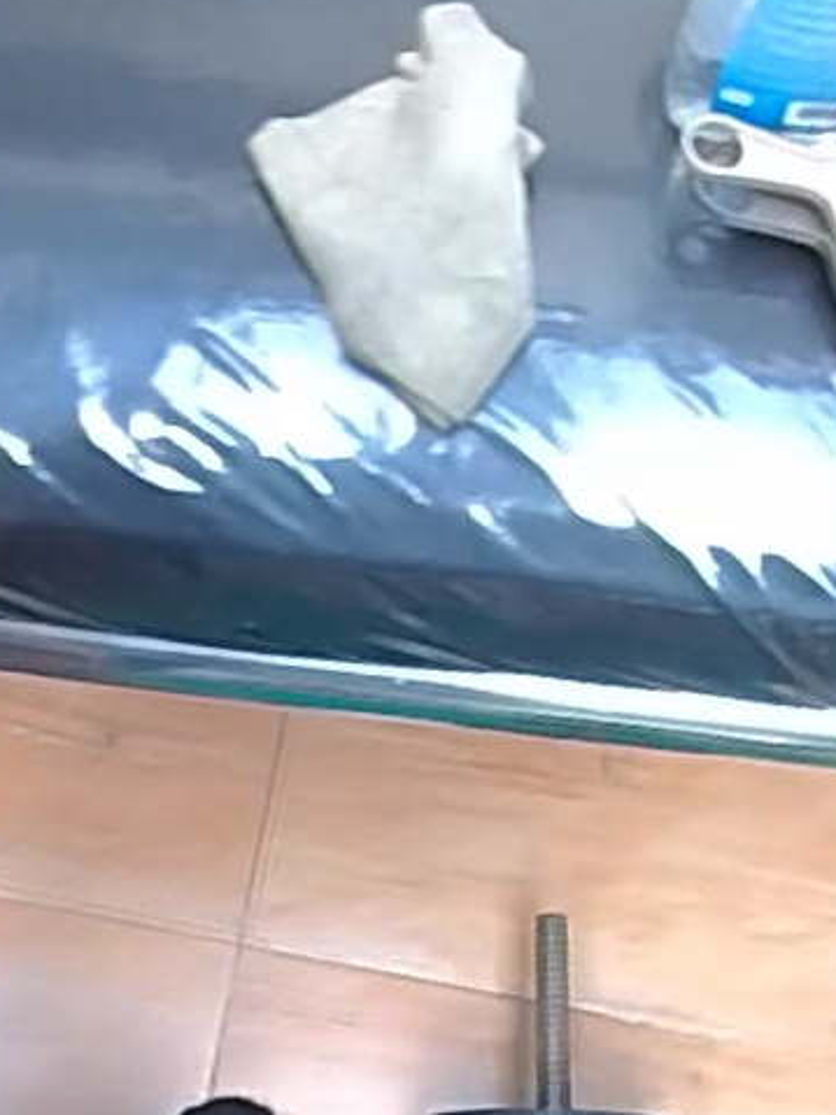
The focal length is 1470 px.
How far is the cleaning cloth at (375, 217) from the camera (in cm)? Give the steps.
Opposite edges: (439, 3), (439, 428)
Real span ≈ 18.1 cm
Apparent span = 428 - 3 = 425 px
Depth = focal length × real span / apparent span = 1470 × 18.1 / 425 = 62.6 cm
